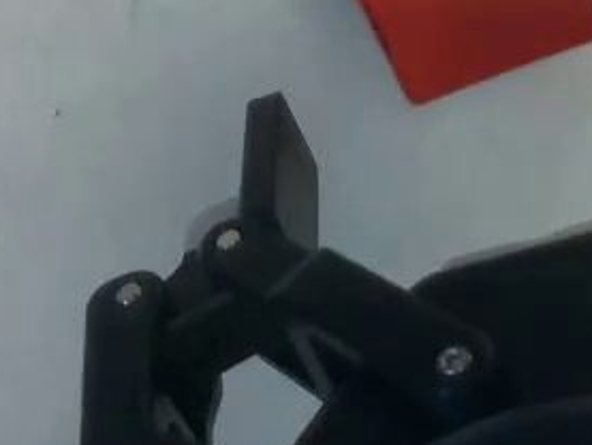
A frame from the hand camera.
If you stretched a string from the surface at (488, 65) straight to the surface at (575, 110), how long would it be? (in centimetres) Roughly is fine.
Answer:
approximately 7 centimetres
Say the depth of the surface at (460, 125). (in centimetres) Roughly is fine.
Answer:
approximately 37 centimetres
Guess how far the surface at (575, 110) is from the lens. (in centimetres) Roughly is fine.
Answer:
approximately 36 centimetres
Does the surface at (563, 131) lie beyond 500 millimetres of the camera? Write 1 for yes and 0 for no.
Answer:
0
